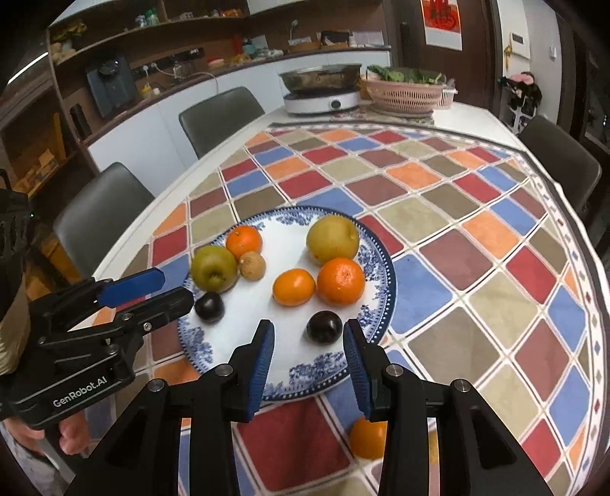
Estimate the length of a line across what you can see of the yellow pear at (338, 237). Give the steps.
Physical size ≈ 4.8 cm
Edge pixels: (306, 243), (358, 234)
Size in the image = √((358 − 306)² + (243 − 234)²) = 53 px
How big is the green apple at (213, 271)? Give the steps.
Physical size ≈ 4.5 cm
Edge pixels: (212, 292), (216, 245)
Size in the image = √((216 − 212)² + (292 − 245)²) = 47 px
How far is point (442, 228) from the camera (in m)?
0.239
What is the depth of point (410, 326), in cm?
17.8
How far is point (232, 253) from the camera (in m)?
0.231
